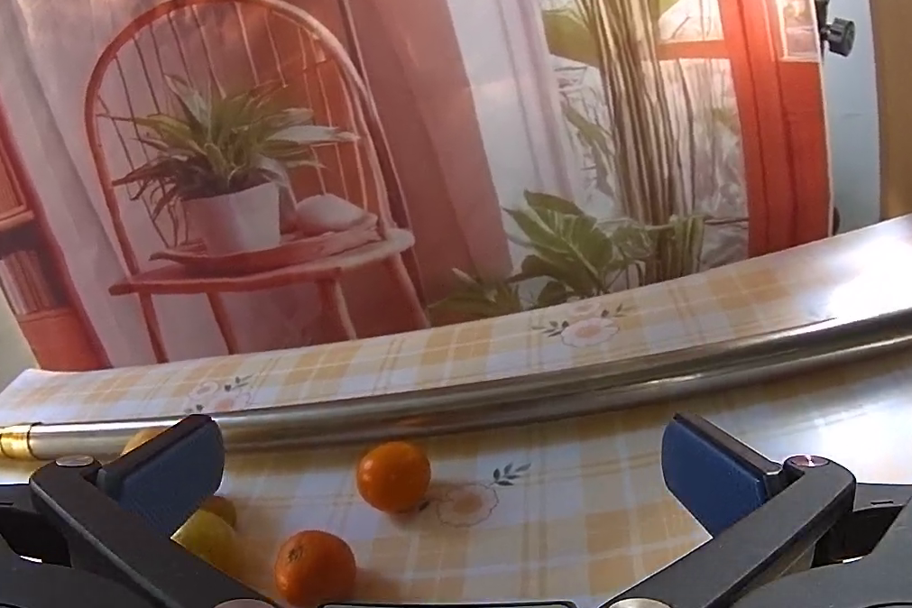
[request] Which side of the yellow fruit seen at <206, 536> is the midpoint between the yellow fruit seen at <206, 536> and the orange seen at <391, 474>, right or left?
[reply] right
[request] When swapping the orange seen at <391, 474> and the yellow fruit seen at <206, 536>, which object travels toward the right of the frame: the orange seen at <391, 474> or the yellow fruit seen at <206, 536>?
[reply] the yellow fruit
